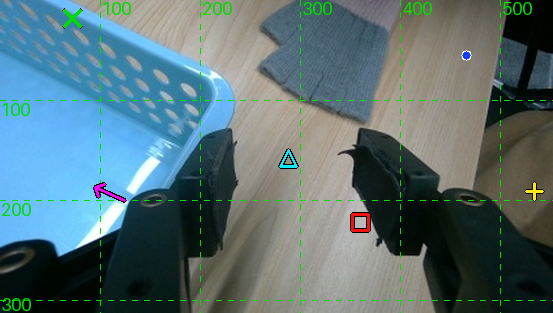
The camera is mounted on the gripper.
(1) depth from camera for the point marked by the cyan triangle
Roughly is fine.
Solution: ~0.20m
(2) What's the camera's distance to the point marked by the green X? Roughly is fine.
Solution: ~0.13m
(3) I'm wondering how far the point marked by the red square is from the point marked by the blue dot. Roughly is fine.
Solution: ~0.21m
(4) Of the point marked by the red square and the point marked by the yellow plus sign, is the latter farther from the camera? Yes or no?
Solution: yes
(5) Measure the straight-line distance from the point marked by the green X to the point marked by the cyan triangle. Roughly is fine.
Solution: ~0.14m
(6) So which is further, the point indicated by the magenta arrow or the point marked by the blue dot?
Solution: the point marked by the blue dot
